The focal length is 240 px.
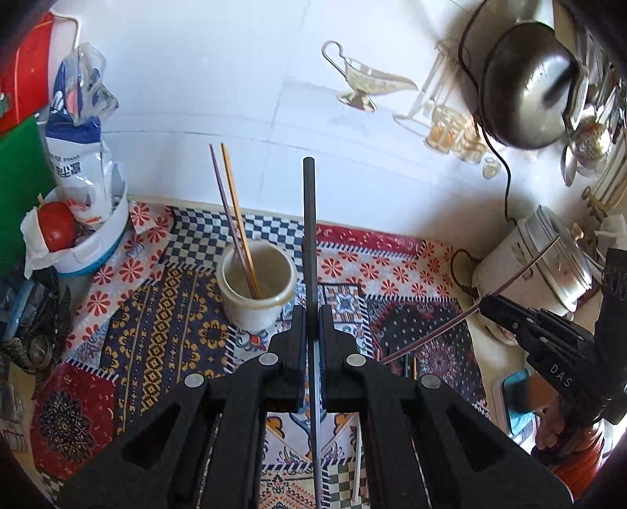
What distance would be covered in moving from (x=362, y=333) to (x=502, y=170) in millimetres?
403

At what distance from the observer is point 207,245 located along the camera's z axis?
0.37 meters

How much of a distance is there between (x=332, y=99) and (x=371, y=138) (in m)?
0.08

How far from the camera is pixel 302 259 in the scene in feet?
1.35

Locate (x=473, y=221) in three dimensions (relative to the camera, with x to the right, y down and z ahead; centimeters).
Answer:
(35.0, -6.8, 44.2)

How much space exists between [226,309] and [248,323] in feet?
0.11

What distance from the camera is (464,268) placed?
20.19 inches

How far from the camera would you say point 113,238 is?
25.0 centimetres

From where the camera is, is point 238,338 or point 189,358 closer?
point 189,358

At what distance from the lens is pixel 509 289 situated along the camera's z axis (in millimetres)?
368

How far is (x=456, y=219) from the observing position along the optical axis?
43.8cm

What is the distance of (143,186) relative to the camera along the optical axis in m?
0.33

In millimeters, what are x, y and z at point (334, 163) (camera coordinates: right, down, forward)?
(31, -131, 339)

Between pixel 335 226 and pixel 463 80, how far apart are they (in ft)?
1.08

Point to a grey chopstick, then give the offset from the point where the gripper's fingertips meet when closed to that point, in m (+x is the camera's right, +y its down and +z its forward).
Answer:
(308, 235), offset (-0.003, -0.044, 0.005)

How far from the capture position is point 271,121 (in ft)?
0.92

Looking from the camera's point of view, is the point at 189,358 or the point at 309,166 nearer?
the point at 309,166

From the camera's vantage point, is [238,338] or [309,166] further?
[238,338]

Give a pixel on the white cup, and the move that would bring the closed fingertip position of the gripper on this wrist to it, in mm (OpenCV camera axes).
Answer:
[255, 315], offset (-66, 38, 132)
